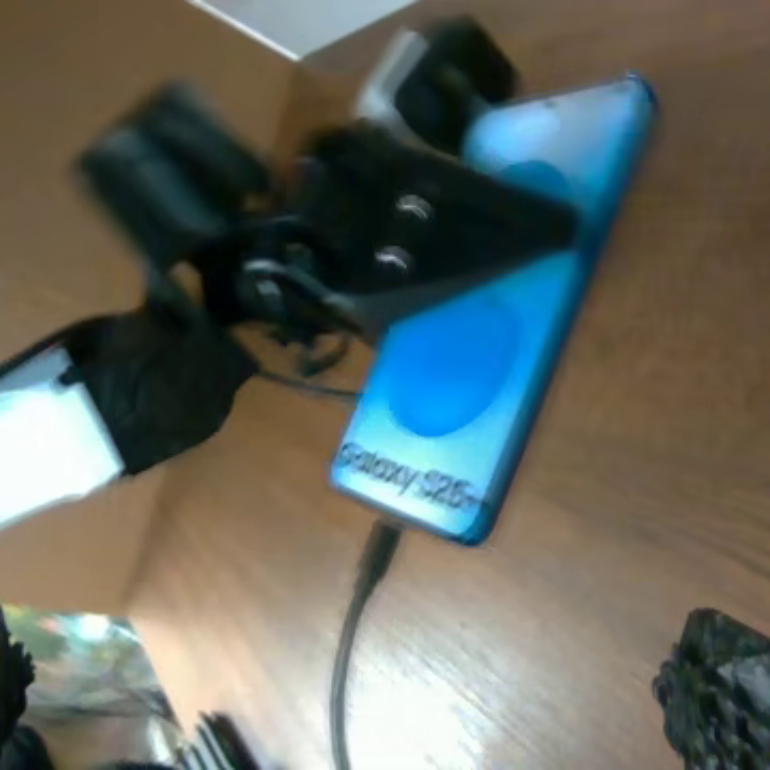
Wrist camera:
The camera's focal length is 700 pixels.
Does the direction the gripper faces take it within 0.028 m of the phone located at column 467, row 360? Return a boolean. False
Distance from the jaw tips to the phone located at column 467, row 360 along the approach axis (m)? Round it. 0.13 m.
